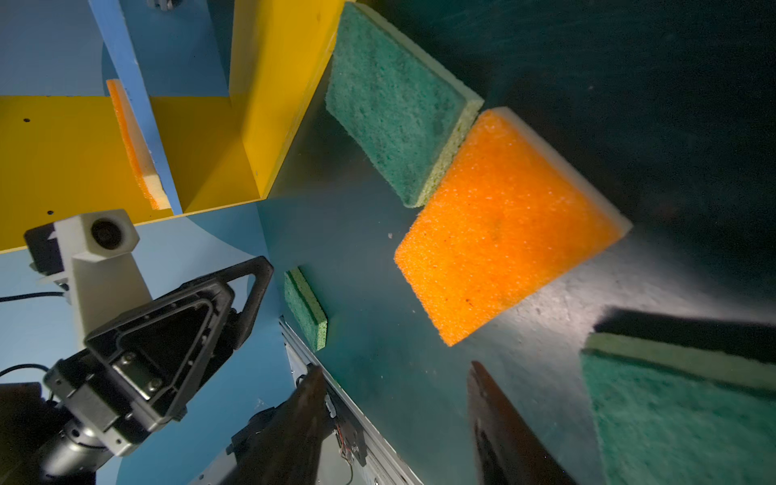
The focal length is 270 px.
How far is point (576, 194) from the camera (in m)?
0.100
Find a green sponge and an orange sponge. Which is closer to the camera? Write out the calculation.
Green sponge: at (300, 298), depth ≈ 42.5 cm
Orange sponge: at (513, 219), depth ≈ 11.9 cm
Comparison: 11.9 < 42.5
Closer: orange sponge
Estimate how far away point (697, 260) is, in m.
0.092
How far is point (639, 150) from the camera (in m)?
0.097
